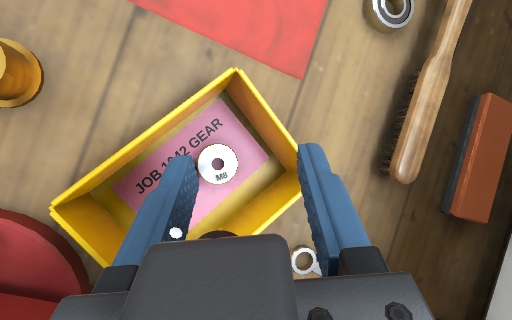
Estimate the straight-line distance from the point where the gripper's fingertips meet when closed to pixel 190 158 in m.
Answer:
0.026

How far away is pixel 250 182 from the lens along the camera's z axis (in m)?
0.272

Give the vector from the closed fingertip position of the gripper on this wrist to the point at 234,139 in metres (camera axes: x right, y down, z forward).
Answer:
(-0.016, -0.022, 0.136)

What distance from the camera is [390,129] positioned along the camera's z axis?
31.2cm

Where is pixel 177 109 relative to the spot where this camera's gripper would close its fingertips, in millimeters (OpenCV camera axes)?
(-50, -37, 61)

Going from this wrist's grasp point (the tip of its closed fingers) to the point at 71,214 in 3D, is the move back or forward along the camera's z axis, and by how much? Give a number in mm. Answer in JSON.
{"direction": "forward", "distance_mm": 60}

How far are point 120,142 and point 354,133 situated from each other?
0.238 meters

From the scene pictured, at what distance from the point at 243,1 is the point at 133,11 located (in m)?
0.101

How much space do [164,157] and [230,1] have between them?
0.528 ft

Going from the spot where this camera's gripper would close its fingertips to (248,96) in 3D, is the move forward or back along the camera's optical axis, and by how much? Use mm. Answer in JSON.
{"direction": "forward", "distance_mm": 88}

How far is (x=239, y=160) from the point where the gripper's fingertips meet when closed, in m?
0.138

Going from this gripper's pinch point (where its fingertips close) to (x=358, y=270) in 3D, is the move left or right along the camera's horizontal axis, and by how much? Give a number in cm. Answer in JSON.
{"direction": "right", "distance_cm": 2.9}

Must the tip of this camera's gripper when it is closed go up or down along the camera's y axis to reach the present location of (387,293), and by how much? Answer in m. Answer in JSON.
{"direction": "down", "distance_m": 0.024}

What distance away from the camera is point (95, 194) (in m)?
0.238

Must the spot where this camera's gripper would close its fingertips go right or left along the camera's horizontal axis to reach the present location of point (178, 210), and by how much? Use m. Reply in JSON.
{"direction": "left", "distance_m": 0.024}

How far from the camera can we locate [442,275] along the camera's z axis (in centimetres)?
34.1

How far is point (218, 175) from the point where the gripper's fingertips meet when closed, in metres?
0.125

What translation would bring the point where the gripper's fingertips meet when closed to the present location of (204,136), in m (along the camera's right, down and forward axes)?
(-0.044, -0.024, 0.129)

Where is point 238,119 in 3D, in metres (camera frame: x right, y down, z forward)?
(-0.017, -0.039, 0.266)

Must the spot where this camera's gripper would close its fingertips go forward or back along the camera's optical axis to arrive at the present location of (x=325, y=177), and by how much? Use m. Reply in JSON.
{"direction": "back", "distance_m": 0.030}
